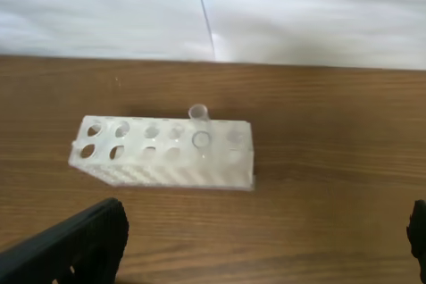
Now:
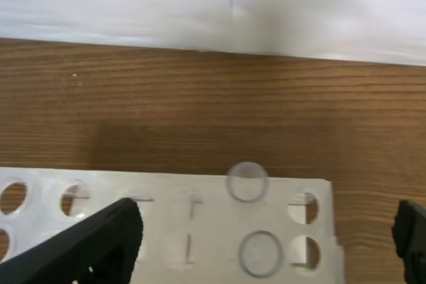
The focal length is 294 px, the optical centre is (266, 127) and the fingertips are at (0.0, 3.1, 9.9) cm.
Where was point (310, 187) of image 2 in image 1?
[239, 125]
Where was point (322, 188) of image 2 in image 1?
[245, 126]
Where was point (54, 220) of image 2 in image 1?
[113, 139]
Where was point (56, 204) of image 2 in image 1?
[114, 133]
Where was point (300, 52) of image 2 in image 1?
[259, 60]
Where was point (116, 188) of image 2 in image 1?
[142, 127]
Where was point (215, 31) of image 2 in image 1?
[203, 49]
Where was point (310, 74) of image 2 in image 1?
[265, 74]
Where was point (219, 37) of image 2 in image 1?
[205, 52]
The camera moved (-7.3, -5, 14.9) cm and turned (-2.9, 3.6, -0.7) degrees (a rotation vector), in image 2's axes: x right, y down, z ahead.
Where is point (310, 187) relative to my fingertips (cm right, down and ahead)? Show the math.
In image 1: (239, 125)
Lens distortion: small
Without the rotation = (239, 125) rotated by (2.9, -3.6, 0.7) degrees = (220, 110)
Shift in x = 220 - 310 = -90 px
Pixels from centre = 220 - 266 = -46 px
Depth = (focal length × move right - pixels from centre × move ahead) / shift = (294 × (-7.3) - (-46) × 14.9) / (-90) = (-2146.2 - (-685.4)) / (-90) = -1460.8 / (-90) = 16.2 cm
Right of the camera = (x - centre x) × depth / focal length = (310 - 266) × 16.2 / 294 = 2.4 cm
Down from the camera = (y - centre y) × depth / focal length = (187 - 127) × 16.2 / 294 = 3.3 cm
Offset = (right, down, depth) - fingertips = (2.4, 3.3, 16.2) - (0.0, 3.1, 9.9) = (2.4, 0.2, 6.3) cm
Between the fingers? no
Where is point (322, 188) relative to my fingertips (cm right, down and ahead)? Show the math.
In image 1: (245, 126)
Lens distortion: small
Without the rotation = (245, 126) rotated by (2.9, -3.6, 0.7) degrees = (226, 111)
Shift in x = 226 - 322 = -96 px
Pixels from centre = 226 - 266 = -40 px
Depth = (focal length × move right - pixels from centre × move ahead) / shift = (294 × (-7.3) - (-40) × 14.9) / (-96) = (-2146.2 - (-596)) / (-96) = -1550.2 / (-96) = 16.1 cm
Right of the camera = (x - centre x) × depth / focal length = (322 - 266) × 16.1 / 294 = 3.1 cm
Down from the camera = (y - centre y) × depth / focal length = (188 - 127) × 16.1 / 294 = 3.3 cm
Offset = (right, down, depth) - fingertips = (3.1, 3.3, 16.1) - (0.0, 3.1, 9.9) = (3.1, 0.2, 6.2) cm
Between the fingers? no
